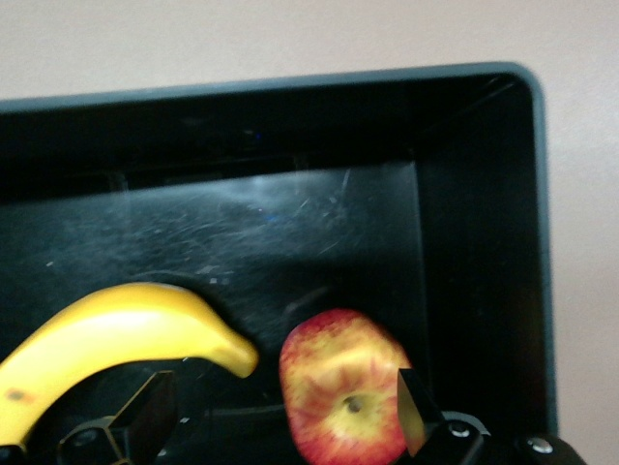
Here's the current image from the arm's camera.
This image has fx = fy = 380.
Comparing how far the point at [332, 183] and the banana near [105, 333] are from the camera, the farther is the point at [332, 183].
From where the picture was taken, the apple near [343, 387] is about 16.6 cm away.
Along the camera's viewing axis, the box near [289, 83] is 11.6 cm out.
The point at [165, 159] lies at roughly 20.5 cm from the camera.
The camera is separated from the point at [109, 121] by 12.9 cm.
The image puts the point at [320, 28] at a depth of 21.6 cm.
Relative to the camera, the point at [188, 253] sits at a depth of 21.6 cm.
